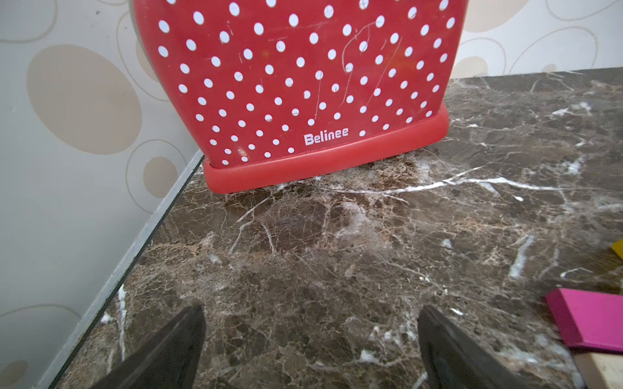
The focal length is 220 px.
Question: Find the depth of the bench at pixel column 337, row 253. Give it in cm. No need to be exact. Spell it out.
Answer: Nineteen centimetres

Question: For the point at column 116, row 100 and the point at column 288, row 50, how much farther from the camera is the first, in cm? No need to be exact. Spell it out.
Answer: Eleven centimetres

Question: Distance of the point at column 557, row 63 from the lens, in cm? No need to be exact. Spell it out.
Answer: Thirty-three centimetres

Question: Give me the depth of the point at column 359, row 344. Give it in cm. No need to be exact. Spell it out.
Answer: Fifteen centimetres

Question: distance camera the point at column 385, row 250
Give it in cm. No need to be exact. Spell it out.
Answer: Nineteen centimetres

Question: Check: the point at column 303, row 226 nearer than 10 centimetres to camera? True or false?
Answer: False

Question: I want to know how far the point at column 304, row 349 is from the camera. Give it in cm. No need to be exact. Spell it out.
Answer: Fifteen centimetres

